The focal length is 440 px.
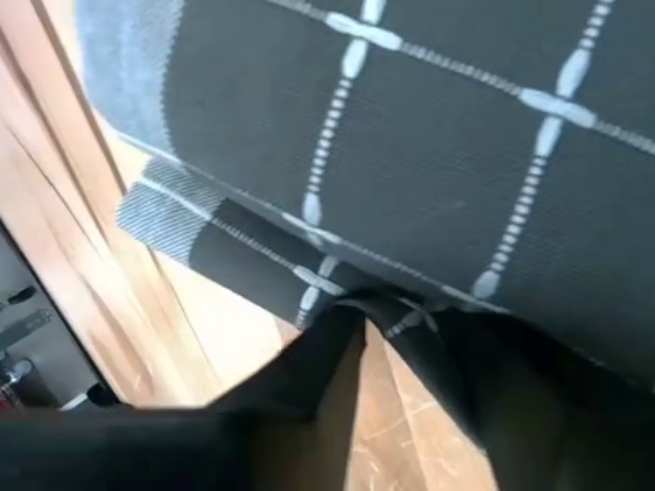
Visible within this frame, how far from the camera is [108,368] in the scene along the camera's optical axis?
0.29 meters

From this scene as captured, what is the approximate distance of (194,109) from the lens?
0.322 ft

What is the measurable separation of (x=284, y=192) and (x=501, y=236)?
0.04 metres

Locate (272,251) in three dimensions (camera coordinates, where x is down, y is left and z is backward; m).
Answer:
(0.001, 0.013, -0.107)

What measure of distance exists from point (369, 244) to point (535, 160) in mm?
36

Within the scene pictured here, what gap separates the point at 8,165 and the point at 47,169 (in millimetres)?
34

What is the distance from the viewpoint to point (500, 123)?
0.08 meters

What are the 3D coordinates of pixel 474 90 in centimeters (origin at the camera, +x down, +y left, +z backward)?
(-2.8, -2.6, -7.7)

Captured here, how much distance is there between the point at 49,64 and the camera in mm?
162

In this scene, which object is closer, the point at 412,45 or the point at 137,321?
the point at 412,45

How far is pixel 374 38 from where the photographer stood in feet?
0.27

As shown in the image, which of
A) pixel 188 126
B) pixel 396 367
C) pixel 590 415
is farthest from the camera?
pixel 396 367

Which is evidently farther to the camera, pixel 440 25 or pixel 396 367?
pixel 396 367

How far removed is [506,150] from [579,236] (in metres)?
0.02

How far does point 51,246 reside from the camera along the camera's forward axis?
247 mm

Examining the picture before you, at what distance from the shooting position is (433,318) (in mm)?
97

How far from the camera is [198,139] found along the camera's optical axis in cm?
10.2

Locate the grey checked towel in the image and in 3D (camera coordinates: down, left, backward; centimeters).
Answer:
(505,150), at (-1.7, -3.2, -7.8)
